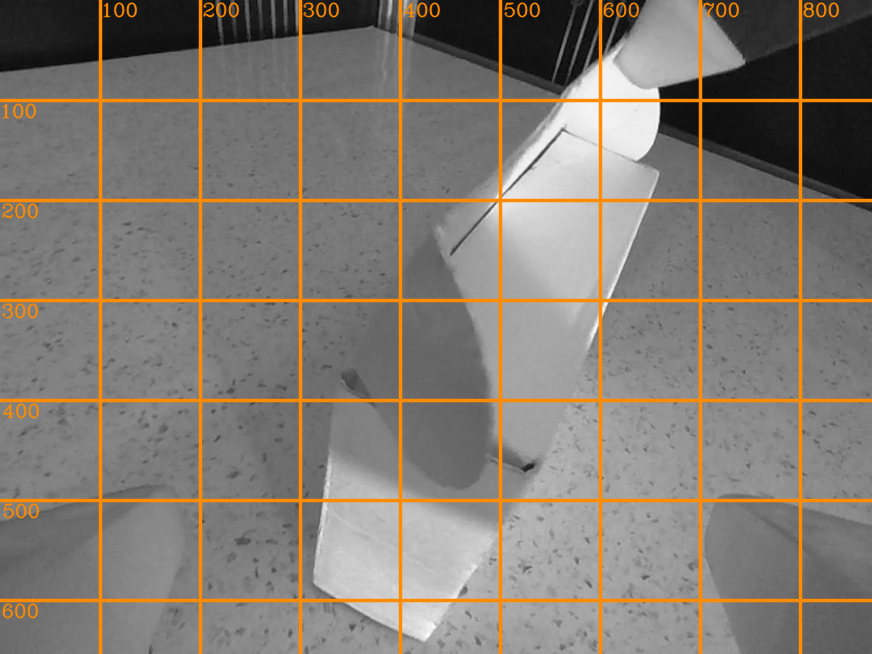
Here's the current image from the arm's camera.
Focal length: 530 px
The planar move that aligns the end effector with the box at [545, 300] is 0.024 m right and 0.022 m up.
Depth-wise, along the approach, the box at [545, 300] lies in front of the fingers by 0.047 m.
